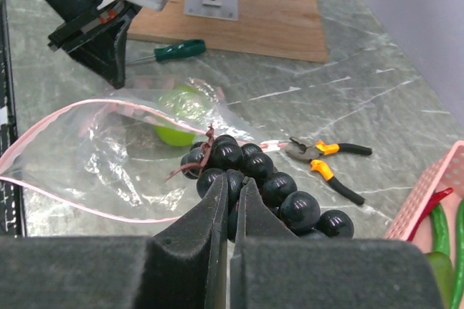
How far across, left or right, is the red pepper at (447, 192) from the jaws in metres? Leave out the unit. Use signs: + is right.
0.292
